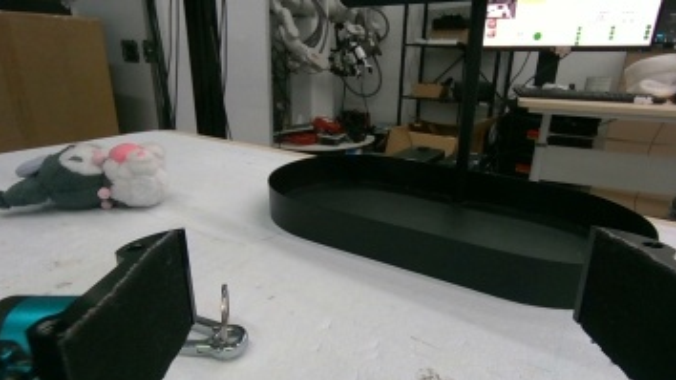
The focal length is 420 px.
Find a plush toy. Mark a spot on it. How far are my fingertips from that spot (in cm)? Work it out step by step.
Where the fingertips would meet: at (372, 252), depth ≈ 11.2 cm
Plush toy: at (84, 176), depth ≈ 34.2 cm
Ahead = object depth - fingertip depth = 34.2 - 11.2 = 23.0 cm
Right of the fingertips ≈ -22.0 cm
Down from the fingertips ≈ -4.9 cm
Straight-line distance = √(ahead² + right² + down²) = √(23.0² + (-22.0)² + (-4.9)²) = 32.2 cm
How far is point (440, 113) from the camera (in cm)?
321.2
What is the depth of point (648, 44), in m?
1.39
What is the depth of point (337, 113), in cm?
356.4
